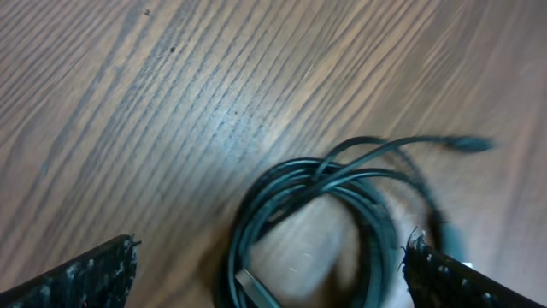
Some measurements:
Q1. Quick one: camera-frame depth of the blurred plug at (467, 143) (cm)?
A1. 20.7 centimetres

